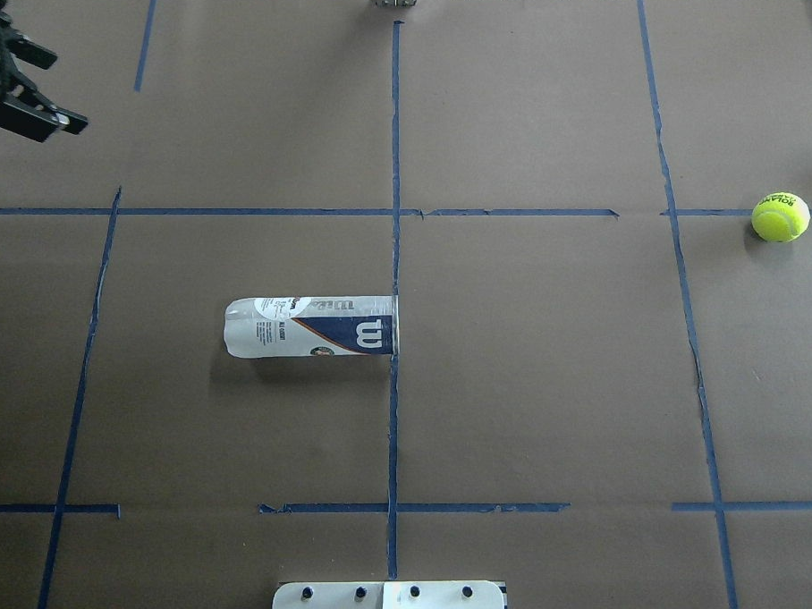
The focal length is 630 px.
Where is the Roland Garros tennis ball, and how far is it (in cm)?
(777, 216), 83.7 cm
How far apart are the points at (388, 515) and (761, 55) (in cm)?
90.3
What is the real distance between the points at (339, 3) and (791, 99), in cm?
73.3
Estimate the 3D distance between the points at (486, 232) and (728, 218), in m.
0.348
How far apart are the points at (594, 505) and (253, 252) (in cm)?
55.3
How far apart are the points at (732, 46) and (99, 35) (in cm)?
101.8
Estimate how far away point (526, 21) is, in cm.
102.5
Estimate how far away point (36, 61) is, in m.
0.983
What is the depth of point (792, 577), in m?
0.735
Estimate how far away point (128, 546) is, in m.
0.736
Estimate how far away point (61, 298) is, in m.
0.850
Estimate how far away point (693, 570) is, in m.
0.735
